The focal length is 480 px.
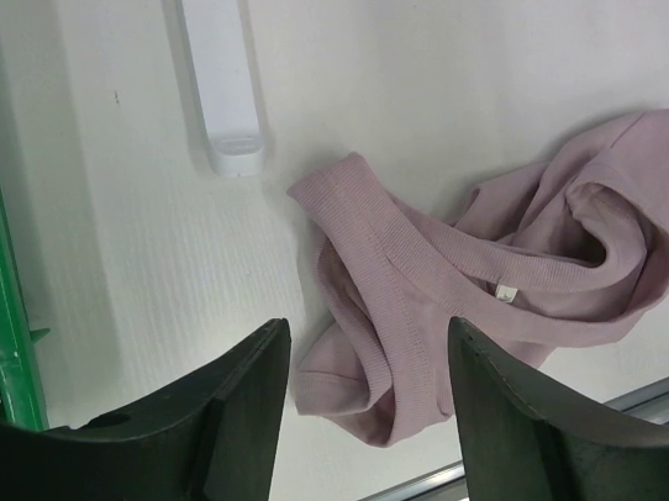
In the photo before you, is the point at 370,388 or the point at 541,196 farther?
the point at 541,196

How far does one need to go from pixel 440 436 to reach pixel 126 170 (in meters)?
0.263

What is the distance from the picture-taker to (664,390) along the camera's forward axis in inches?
15.48

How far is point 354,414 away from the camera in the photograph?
287mm

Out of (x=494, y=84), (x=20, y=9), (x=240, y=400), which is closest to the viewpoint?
(x=240, y=400)

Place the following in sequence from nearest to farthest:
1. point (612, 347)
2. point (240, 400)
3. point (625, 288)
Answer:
point (240, 400) → point (625, 288) → point (612, 347)

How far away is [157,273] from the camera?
0.275 m

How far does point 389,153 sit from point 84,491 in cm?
28.1

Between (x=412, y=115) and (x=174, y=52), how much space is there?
5.75 inches

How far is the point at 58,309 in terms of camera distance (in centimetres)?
26.2

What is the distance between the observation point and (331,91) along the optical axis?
0.298 metres

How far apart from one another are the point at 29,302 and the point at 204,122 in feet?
0.430

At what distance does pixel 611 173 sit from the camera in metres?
0.293

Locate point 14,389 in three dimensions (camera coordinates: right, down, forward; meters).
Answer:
(-0.132, 0.058, 0.204)

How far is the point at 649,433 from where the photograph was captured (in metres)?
0.060

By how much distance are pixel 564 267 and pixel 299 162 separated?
6.62 inches

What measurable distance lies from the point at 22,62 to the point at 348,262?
7.63 inches

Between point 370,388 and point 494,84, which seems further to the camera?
point 494,84

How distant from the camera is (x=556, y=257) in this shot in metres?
0.276

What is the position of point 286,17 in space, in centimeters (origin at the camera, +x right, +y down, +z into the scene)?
(-2.8, -13.6, 28.8)

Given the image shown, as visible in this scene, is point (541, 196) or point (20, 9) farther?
point (541, 196)

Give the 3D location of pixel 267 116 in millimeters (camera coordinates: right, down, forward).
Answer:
(-39, -78, 288)

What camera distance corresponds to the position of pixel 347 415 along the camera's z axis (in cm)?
28.9
